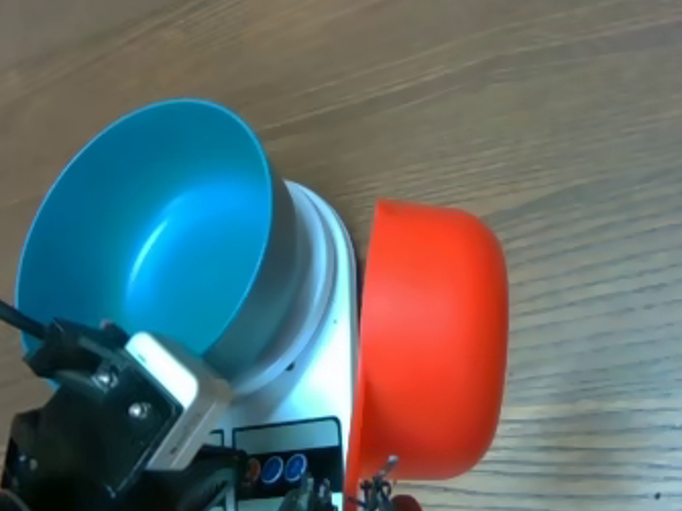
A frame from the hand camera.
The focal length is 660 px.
Which is nearer in depth, the point at x=163, y=450 or the point at x=556, y=11?
The point at x=163, y=450

From the camera, how far is the point at x=461, y=98?
416 millimetres

How far into the scene is the point at x=90, y=21, counting from the camera?
613 millimetres

Give the 3D distance separating the point at x=90, y=21 and the point at x=512, y=383.
501 millimetres

how far between the point at x=163, y=450 and the point at x=556, y=11
343 millimetres

In this picture, how far from the camera is the point at x=512, y=383?
334 millimetres

